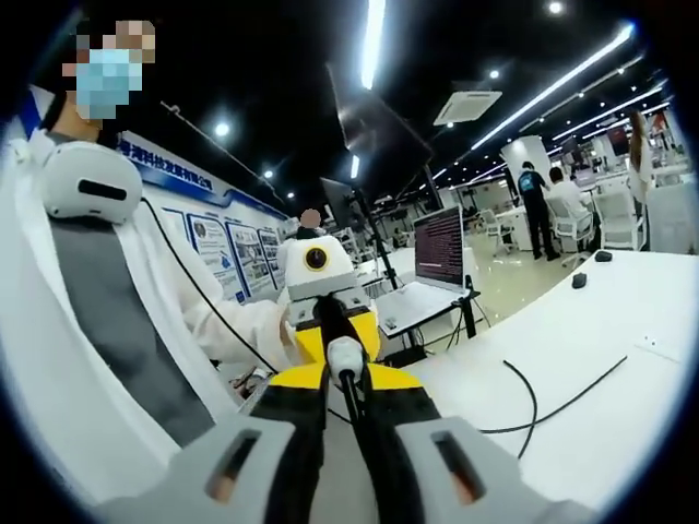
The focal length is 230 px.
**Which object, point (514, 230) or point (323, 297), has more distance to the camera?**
point (514, 230)

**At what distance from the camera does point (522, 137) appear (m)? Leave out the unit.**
3.91

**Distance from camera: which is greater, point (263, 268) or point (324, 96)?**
point (263, 268)

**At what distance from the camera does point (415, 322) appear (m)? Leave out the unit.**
0.55

